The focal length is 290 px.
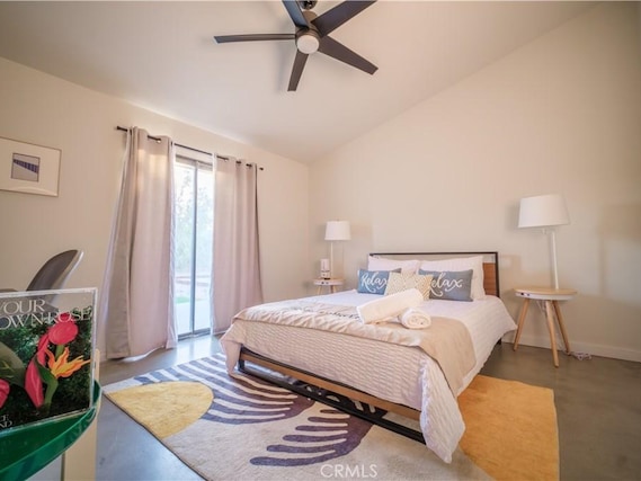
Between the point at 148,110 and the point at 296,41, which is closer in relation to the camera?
the point at 296,41

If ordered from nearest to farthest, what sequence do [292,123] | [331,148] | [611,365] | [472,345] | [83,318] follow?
[83,318]
[472,345]
[611,365]
[292,123]
[331,148]

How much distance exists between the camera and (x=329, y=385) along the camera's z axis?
73.9 inches

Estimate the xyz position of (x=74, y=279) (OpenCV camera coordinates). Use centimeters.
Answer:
(-222, 36, 272)

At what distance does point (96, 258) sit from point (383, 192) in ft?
11.3

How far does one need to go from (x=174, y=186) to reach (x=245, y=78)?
1422 mm

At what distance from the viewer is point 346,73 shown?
124 inches

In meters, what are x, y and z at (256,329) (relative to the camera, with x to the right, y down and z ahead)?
(-0.50, 0.70, 2.30)

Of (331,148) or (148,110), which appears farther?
(331,148)

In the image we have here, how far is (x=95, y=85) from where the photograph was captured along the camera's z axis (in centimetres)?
278

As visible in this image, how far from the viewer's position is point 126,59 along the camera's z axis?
2562mm

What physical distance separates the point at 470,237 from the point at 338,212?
2.03 metres

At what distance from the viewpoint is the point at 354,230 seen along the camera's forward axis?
448 centimetres

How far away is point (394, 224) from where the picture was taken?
13.2 ft

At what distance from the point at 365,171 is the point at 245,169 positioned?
1775 mm

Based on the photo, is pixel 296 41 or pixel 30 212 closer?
pixel 296 41

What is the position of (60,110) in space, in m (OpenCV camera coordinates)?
(-2.30, -1.16, 2.67)

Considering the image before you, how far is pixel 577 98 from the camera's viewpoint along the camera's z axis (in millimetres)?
2819

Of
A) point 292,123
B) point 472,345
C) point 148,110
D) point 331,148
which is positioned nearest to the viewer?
point 472,345

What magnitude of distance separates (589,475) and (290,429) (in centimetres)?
146

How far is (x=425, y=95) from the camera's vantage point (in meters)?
3.75

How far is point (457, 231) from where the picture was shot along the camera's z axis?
3.51 m

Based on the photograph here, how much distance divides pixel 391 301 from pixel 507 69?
324cm
